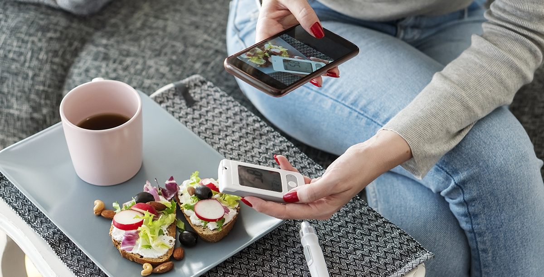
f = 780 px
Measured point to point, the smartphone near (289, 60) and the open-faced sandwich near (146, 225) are 22.0 cm apart.
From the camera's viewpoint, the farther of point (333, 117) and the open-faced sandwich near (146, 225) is point (333, 117).
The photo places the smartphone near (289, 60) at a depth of 80.0 cm.
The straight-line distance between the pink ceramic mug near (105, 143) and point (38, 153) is 11.7 cm.
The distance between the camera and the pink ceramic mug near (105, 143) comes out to 74.1 cm.
